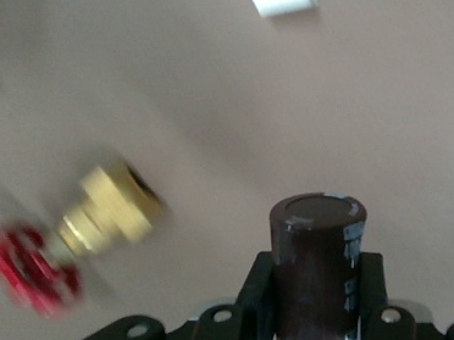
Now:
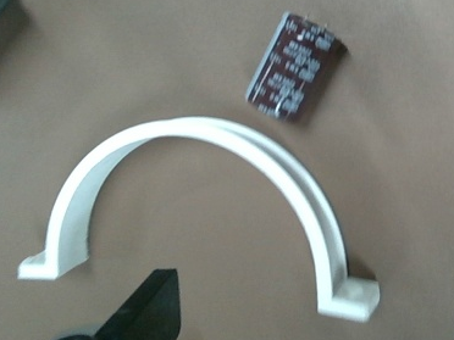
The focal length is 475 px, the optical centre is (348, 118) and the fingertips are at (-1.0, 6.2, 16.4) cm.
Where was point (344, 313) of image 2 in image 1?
[285, 2]
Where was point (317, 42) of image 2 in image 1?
out of view
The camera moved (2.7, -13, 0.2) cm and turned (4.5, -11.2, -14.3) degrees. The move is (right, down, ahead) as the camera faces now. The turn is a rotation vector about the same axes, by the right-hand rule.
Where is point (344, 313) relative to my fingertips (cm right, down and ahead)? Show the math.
Same point in image 1: (285, 2)
Lens distortion: small
Corrected for the turn = (285, 2) rotated by (-4.5, 11.2, 14.3) degrees = (403, 40)
Disparity in y = 40 - 313 = -273 px
Pixels from centre = 40 - 118 = -78 px
Depth = (focal length × move down - pixels from centre × move ahead) / disparity = (475 × (-13) - (-78) × 0.2) / (-273) = (-6175 - (-15.6)) / (-273) = -6159.4 / (-273) = 22.6 cm
Right of the camera = (x - centre x) × depth / focal length = (344 - 348) × 22.6 / 475 = -0.2 cm
Down from the camera = (y - centre y) × depth / focal length = (313 - 118) × 22.6 / 475 = 9.3 cm
Offset = (right, down, depth) - fingertips = (-0.2, 9.3, 22.6) - (-1.0, 6.2, 16.4) = (0.8, 3.1, 6.2) cm
Is that point where the fingertips would close? no
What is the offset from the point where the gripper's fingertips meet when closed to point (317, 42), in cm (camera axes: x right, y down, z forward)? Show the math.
Same point in image 1: out of view, so can't triangulate
Depth ≈ 21.3 cm
Right of the camera = (x - centre x) × depth / focal length = (317 - 348) × 21.3 / 475 = -1.4 cm
Down from the camera = (y - centre y) × depth / focal length = (42 - 118) × 21.3 / 475 = -3.4 cm
Offset = (right, down, depth) - fingertips = (-1.4, -3.4, 21.3) - (-1.0, 6.2, 16.4) = (-0.4, -9.6, 4.9) cm
Is that point where the fingertips would close? no
